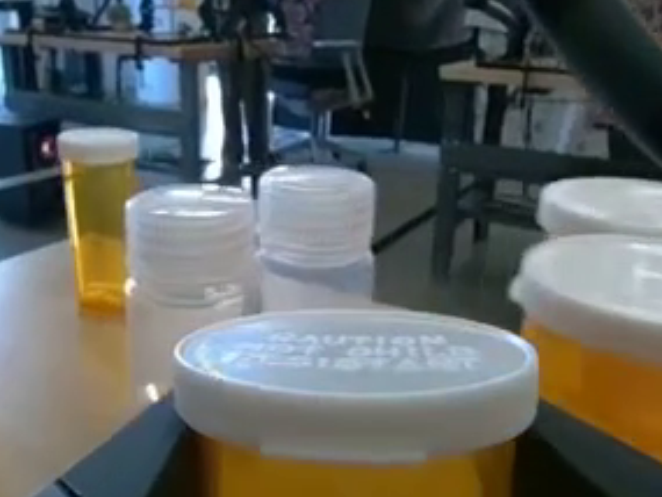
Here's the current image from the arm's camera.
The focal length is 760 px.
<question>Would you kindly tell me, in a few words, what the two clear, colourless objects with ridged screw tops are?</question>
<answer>Small clear plastic bottles</answer>
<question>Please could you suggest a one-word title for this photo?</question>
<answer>Containers</answer>
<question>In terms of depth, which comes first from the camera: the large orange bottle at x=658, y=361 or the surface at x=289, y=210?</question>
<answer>The large orange bottle at x=658, y=361</answer>
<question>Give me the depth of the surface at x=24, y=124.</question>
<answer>343.3 cm</answer>
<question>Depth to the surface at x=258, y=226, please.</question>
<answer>20.3 cm</answer>
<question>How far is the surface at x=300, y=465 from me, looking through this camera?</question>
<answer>8.1 cm</answer>
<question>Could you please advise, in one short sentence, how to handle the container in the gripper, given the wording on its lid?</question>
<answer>Keep it upright and out of children's reach, as its lid warns that it is not child resistant.</answer>
